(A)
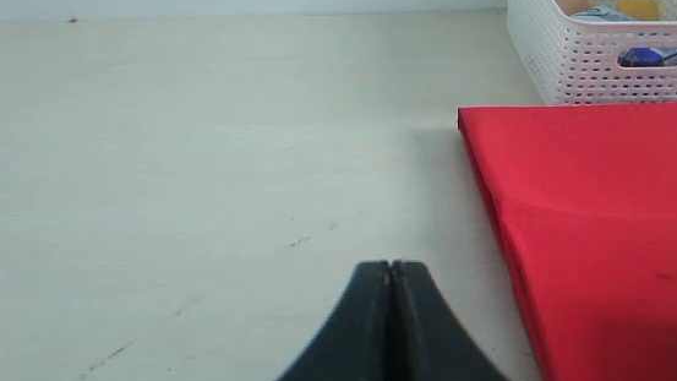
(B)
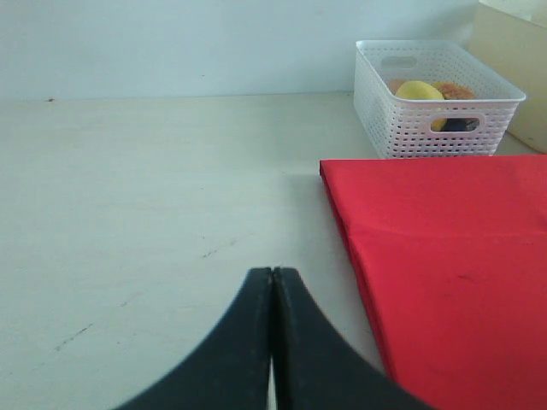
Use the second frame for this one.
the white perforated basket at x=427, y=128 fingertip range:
395mm.
